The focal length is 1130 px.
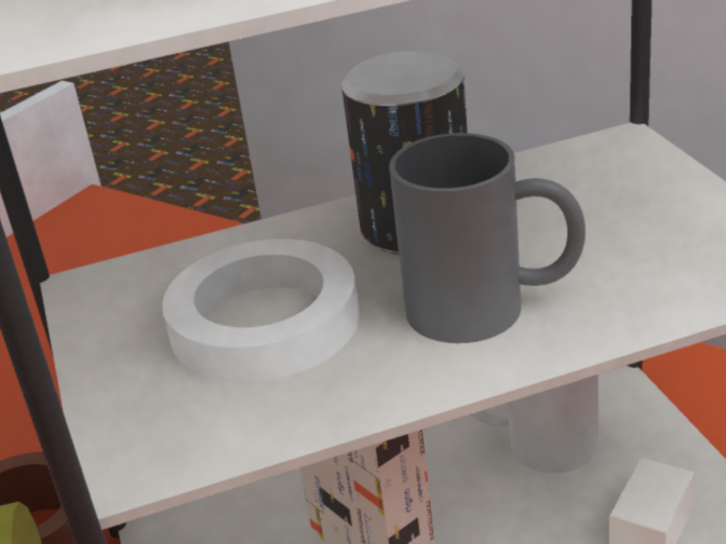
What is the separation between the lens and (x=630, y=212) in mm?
730

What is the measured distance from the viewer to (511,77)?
1.323 m

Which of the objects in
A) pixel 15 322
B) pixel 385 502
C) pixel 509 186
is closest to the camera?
pixel 15 322

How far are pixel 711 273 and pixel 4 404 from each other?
64.7 centimetres

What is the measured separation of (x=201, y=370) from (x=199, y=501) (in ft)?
0.906

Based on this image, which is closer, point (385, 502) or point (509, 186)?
point (509, 186)

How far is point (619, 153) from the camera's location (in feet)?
2.618

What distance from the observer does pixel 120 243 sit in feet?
4.084

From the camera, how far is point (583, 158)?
799 millimetres

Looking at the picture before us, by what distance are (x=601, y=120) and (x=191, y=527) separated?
0.691 m

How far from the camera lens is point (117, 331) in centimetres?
67.9

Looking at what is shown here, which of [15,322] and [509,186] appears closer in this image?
[15,322]

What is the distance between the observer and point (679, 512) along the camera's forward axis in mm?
773

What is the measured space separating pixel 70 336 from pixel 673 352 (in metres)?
0.533

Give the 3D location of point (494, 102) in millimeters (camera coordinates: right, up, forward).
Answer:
(157, 203, 1355)

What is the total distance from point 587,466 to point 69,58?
1.840ft

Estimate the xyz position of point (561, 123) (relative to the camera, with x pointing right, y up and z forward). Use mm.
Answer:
(230, 173, 1317)

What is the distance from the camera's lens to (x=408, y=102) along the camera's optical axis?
65.4 cm

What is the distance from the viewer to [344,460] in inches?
27.22

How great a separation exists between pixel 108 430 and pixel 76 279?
16.5 cm

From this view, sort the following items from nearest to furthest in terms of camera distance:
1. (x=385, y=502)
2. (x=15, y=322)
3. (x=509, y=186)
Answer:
(x=15, y=322) → (x=509, y=186) → (x=385, y=502)

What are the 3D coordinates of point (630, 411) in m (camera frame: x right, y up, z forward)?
(0.214, -0.112, 0.907)
